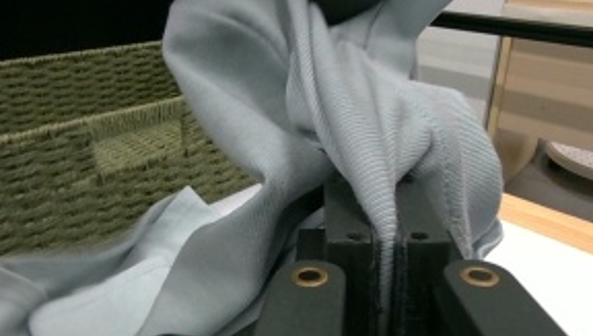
**Tell me the distance between the camera and the surface at (233,3).**
10.6 cm

**Estimate the distance between the camera and the surface at (447,139).**
9.6 cm

**For this image, determine the depth of the surface at (486,291).**
6.4 cm

**please estimate depth for the surface at (561,254)**
37.9 cm

**Out of the surface at (386,36) and the surface at (21,7), which is closer in?**
the surface at (386,36)

**Please tell me the depth of the surface at (511,64) as seen from the camera.**
132.4 cm

